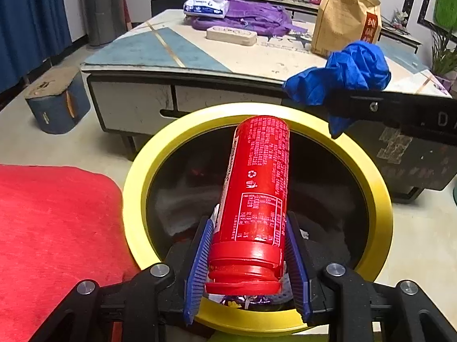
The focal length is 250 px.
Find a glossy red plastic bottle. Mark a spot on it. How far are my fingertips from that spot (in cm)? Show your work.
Where the fingertips would meet: at (244, 229), depth ≈ 13.1 cm
Glossy red plastic bottle: at (256, 199), depth ≈ 10.4 cm
Forward = object depth − fingertip depth = 10.4 − 13.1 = -2.7 cm
Right of the fingertips ≈ 0.5 cm
Down from the fingertips ≈ -2.0 cm
Straight-line distance = √(forward² + right² + down²) = √((-2.7)² + 0.5² + (-2.0)²) = 3.4 cm
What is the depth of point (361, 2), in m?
0.52
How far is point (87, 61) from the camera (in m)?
0.62
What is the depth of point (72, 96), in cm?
96.2
